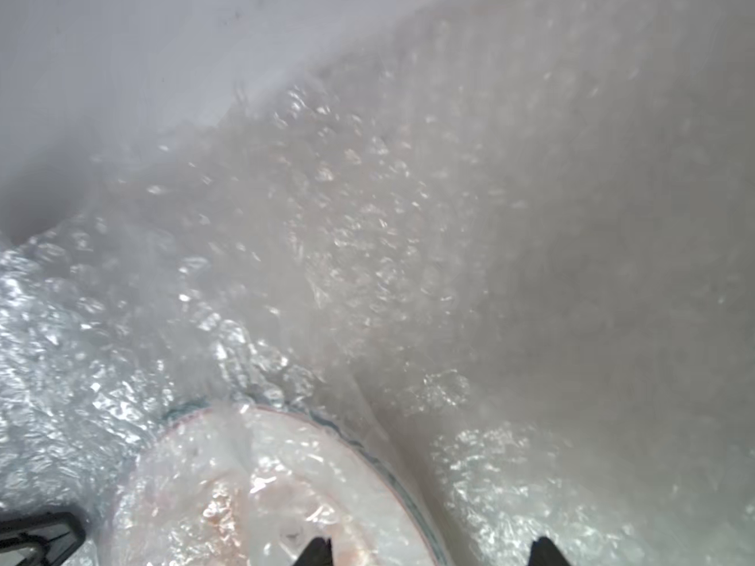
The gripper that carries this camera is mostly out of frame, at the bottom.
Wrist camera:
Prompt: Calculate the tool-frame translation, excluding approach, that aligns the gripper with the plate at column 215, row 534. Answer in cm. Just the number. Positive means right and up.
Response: -10.1, -6.9

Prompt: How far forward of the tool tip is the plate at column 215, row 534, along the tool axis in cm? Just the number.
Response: 5.9

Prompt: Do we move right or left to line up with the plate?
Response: left

